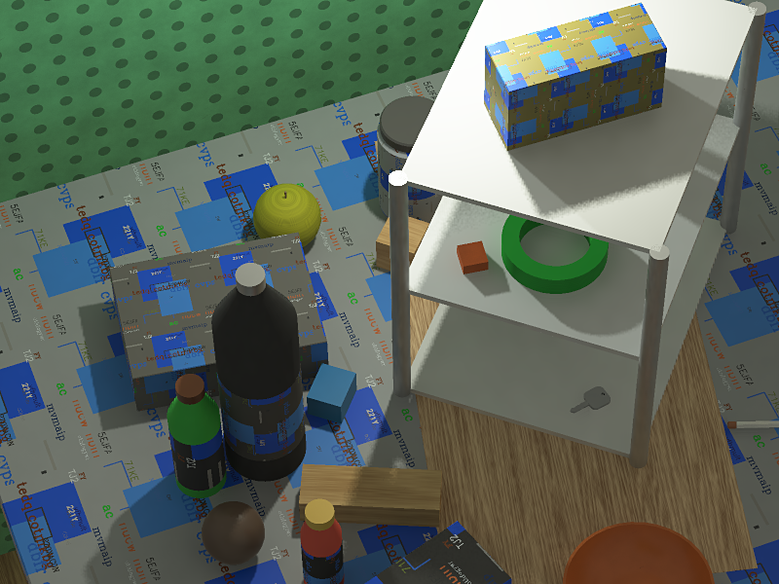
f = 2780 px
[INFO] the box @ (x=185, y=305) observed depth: 306 centimeters.
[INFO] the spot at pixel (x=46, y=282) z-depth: 316 centimeters.
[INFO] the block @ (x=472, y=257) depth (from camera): 292 centimeters.
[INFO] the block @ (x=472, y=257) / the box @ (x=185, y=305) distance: 35 centimeters.
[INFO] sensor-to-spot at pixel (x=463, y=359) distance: 308 centimeters.
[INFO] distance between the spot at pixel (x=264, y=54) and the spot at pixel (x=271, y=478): 59 centimeters.
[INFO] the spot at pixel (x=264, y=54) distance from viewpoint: 333 centimeters.
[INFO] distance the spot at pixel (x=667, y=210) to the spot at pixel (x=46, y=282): 79 centimeters.
